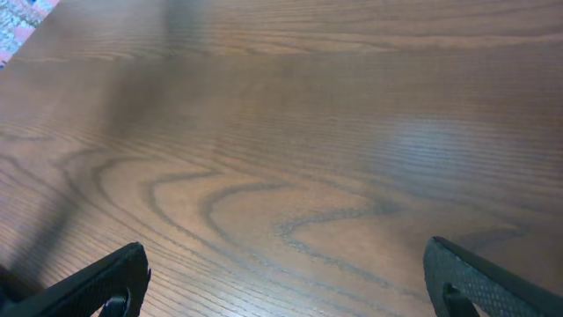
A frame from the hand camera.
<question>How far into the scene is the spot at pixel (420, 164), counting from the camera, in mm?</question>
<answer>Seen from the camera, the spot at pixel (420, 164) lies at a depth of 252 mm.</answer>
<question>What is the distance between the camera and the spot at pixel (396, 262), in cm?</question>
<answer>The spot at pixel (396, 262) appears at a camera distance of 22 cm.</answer>
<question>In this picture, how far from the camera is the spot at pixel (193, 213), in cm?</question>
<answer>The spot at pixel (193, 213) lies at roughly 31 cm from the camera.</answer>
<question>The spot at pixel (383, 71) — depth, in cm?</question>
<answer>The range from the camera to the spot at pixel (383, 71) is 31 cm.</answer>
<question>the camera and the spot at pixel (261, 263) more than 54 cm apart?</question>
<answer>No.</answer>
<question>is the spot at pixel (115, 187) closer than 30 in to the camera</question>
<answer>Yes.</answer>
